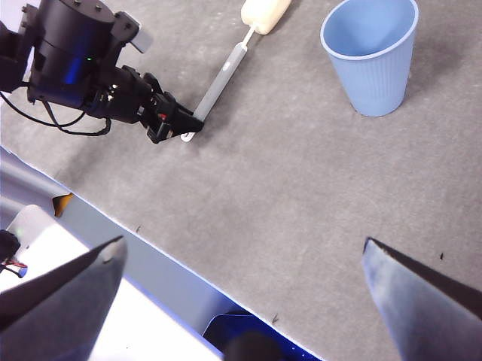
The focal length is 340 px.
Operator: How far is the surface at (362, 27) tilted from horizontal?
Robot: 82 deg
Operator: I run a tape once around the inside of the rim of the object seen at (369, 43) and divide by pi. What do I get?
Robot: 2.8 inches
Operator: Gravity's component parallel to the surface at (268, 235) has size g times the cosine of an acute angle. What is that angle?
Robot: 90 deg
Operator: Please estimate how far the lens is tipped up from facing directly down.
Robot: 35 deg
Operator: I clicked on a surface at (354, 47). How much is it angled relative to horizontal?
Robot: 81 deg
